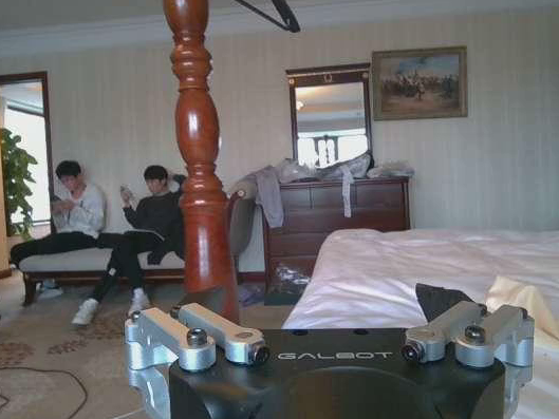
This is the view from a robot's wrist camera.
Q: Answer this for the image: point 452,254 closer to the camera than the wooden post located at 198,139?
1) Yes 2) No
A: 2
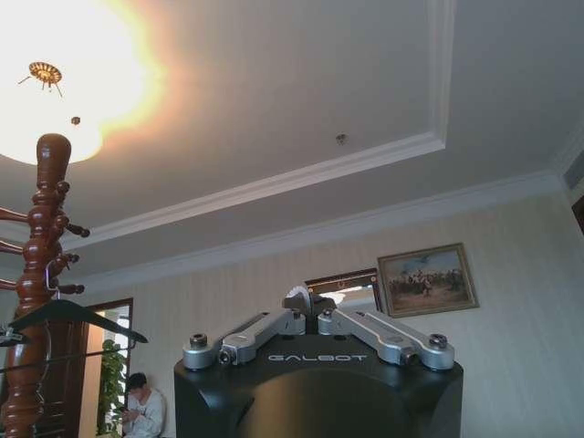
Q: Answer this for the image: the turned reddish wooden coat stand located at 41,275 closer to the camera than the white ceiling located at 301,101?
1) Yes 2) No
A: 1
